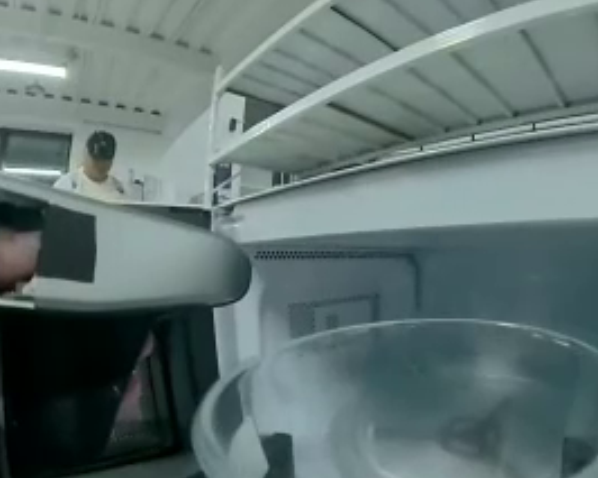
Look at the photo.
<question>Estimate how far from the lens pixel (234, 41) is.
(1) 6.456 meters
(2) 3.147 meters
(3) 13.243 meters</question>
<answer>2</answer>
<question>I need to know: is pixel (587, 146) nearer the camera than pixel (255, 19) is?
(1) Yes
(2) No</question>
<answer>1</answer>
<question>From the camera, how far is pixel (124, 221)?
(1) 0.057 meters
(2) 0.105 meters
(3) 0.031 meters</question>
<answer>2</answer>
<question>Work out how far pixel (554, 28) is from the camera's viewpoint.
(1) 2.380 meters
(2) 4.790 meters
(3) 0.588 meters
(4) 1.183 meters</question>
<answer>3</answer>
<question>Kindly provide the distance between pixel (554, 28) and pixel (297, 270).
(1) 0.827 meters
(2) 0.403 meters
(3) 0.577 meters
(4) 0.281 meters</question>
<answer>1</answer>
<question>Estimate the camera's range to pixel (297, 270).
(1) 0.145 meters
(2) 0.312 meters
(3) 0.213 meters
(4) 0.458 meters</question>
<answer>2</answer>
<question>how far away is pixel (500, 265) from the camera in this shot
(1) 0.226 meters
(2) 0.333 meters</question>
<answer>2</answer>
